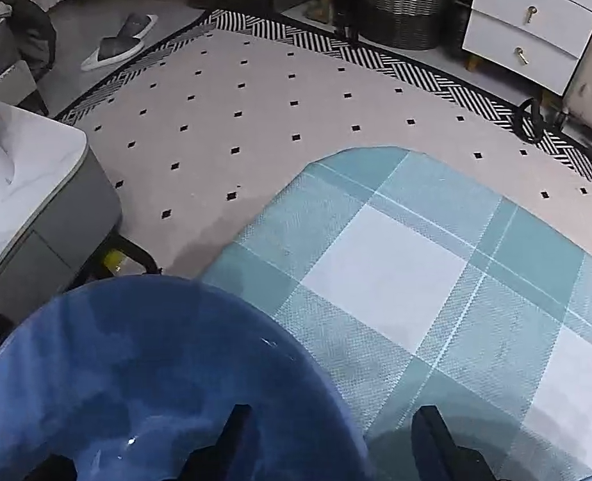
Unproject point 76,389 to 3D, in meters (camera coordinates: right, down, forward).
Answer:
(-0.098, 0.059, 0.144)

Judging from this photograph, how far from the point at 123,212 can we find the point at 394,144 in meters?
0.642

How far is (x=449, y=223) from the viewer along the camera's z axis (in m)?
0.237

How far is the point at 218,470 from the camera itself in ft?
0.249

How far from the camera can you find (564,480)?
0.142 metres

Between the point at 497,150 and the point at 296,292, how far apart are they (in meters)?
0.884

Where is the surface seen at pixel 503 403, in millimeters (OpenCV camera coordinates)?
(108, 81, 171)

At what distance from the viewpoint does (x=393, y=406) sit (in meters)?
0.177

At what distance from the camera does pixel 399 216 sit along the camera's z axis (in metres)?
0.241

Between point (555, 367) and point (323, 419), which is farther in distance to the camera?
point (555, 367)

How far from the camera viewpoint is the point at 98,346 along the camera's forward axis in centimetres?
14.3

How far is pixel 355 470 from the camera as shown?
9.4 cm

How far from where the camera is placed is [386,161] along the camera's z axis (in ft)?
0.885

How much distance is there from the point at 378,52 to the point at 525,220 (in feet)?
3.660

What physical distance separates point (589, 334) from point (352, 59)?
1142 millimetres

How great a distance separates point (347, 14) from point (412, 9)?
291 mm

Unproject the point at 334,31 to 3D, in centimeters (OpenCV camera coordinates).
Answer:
(11.5, -76.2, 126.8)

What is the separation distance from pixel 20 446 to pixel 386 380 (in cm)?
18.1

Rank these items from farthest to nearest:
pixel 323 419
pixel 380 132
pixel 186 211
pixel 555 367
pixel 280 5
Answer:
pixel 280 5, pixel 380 132, pixel 186 211, pixel 555 367, pixel 323 419

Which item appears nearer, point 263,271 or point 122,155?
point 263,271

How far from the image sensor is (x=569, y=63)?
82.1 cm

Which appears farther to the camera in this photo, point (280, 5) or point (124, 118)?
point (280, 5)

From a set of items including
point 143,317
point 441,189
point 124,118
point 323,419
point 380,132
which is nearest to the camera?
point 323,419
